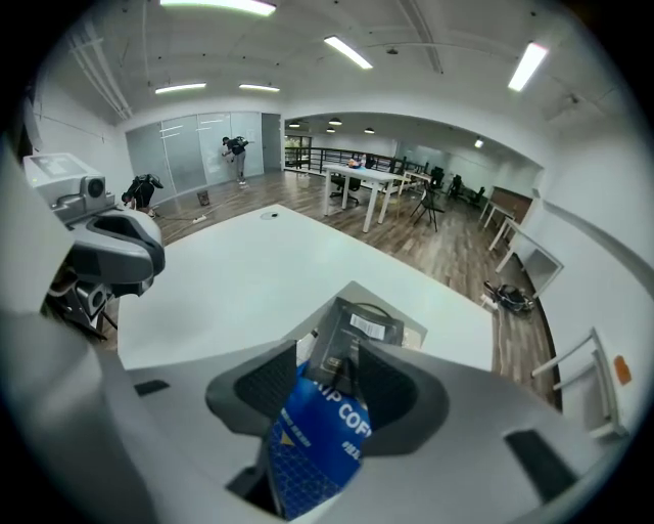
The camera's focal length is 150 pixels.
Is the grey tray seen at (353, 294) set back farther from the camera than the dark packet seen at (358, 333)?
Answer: yes
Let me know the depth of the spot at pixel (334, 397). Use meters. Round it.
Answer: 0.10 m
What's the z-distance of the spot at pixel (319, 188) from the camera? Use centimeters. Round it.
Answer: 361 cm
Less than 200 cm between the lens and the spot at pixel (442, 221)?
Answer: no
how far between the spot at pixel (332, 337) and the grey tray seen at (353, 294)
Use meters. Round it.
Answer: 0.06 m
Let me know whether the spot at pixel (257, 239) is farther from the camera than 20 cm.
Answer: yes
